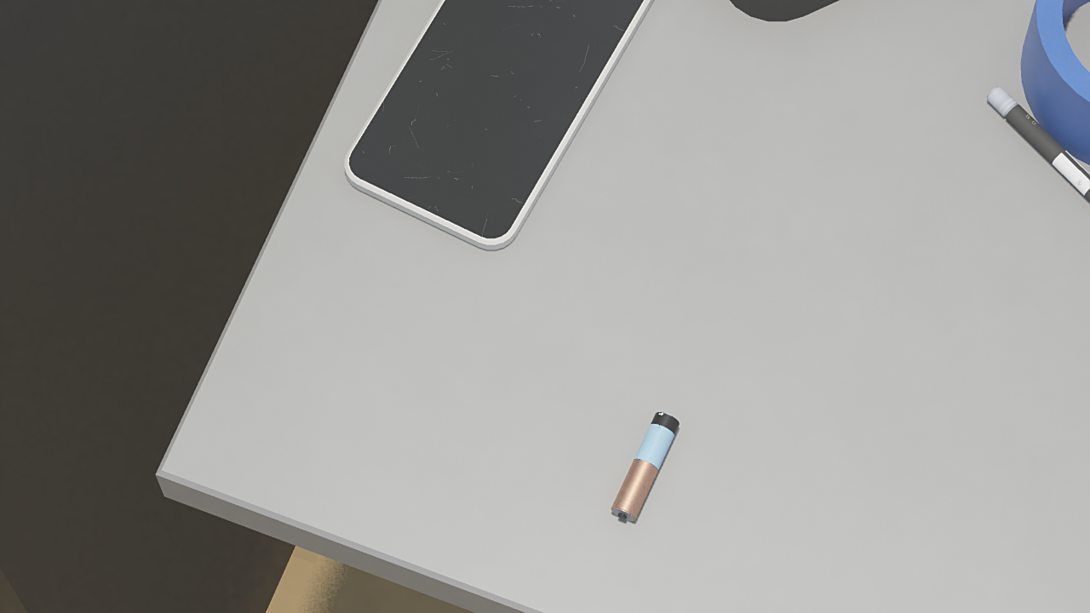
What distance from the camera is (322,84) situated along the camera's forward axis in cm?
162.1

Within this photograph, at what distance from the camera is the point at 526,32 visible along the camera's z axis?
48.16 inches

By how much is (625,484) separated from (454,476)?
0.068 meters

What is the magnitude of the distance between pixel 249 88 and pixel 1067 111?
474 millimetres

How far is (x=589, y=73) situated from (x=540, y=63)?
0.021m

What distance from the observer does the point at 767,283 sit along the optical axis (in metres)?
1.186

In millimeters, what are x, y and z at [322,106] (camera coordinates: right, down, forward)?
(-124, -111, 1637)

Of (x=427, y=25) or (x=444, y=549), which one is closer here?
(x=444, y=549)

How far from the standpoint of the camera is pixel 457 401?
116.8cm

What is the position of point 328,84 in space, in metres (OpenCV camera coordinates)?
(-0.120, -0.123, 1.633)

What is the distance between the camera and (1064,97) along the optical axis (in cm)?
117.5

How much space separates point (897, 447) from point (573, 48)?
21.6 cm

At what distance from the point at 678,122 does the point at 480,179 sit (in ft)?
0.285

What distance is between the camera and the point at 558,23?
1.225 m

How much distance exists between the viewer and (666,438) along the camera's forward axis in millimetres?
1150

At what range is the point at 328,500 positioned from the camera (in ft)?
3.781

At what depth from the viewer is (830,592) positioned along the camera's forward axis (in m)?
1.134

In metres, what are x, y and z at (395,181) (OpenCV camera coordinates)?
(-0.061, -0.051, 1.197)

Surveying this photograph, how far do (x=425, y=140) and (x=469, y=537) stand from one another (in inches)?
6.70
